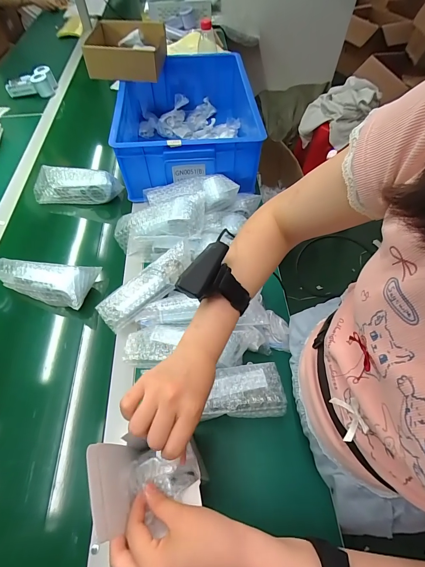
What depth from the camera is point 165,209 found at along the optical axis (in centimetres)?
60.6

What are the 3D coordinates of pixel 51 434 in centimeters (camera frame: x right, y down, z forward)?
(-49.9, 46.8, 91.1)

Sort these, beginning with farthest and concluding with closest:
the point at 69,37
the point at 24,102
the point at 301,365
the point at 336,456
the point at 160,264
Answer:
1. the point at 69,37
2. the point at 24,102
3. the point at 160,264
4. the point at 301,365
5. the point at 336,456

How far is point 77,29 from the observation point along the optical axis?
1.43 metres

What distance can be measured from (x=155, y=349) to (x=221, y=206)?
0.34m

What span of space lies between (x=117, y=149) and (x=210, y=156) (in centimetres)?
20.3

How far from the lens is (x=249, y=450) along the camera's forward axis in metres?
0.47

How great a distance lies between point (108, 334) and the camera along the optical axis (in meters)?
0.53

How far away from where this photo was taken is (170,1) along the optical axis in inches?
43.93

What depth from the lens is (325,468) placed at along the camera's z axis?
1.265 ft

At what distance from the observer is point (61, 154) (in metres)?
1.39

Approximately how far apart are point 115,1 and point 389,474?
8.572 ft

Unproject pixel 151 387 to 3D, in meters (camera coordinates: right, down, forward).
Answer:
(-0.058, 0.099, 0.279)

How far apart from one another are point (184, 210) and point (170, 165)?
6.19 inches

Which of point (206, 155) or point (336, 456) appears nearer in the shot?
point (336, 456)

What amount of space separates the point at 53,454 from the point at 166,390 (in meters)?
0.86

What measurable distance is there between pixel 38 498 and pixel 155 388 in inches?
33.67

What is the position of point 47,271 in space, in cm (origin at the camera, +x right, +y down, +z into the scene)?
(-33.0, -2.5, 58.5)

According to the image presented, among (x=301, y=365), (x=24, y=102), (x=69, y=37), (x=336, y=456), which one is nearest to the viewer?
(x=336, y=456)

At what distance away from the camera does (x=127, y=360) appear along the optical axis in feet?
1.57

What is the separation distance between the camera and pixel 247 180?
2.452 ft

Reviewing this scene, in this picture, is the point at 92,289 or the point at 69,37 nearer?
the point at 92,289

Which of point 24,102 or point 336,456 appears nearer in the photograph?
point 336,456
